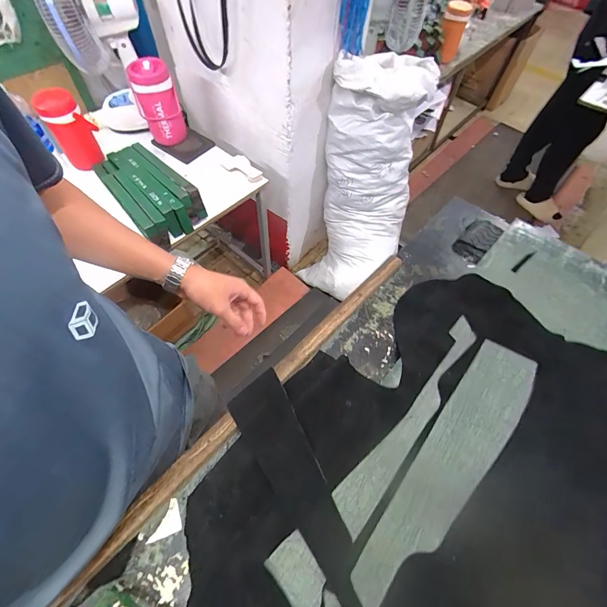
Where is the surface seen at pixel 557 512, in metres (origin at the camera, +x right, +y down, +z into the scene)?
(0.324, 0.267, 0.417)

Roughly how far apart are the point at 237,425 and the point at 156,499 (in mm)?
135

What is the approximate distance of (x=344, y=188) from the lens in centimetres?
143.8

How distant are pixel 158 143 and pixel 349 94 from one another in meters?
0.74

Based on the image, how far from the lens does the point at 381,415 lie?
0.49m

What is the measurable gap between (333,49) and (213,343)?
4.208ft

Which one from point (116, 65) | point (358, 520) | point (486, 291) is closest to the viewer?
point (358, 520)

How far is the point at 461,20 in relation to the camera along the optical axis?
1.72 meters

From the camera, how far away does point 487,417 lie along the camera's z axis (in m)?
0.50

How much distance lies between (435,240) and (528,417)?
0.39 m

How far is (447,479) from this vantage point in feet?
1.47

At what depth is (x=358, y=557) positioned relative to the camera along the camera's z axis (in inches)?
16.00

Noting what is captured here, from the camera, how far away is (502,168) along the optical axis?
2.16 meters

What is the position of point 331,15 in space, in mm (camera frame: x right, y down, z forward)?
(89, -917, 1040)

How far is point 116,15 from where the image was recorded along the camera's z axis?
1.11m

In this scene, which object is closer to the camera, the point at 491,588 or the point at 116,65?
the point at 491,588

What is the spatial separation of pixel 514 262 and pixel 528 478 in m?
0.40

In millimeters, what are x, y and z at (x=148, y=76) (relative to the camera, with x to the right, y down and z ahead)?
(-534, -783, 1129)

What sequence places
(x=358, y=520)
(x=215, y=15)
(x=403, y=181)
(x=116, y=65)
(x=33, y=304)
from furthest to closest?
1. (x=116, y=65)
2. (x=403, y=181)
3. (x=215, y=15)
4. (x=358, y=520)
5. (x=33, y=304)

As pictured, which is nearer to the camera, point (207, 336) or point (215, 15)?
point (215, 15)

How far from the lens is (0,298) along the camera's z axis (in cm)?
18.5

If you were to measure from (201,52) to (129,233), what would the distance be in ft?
3.48
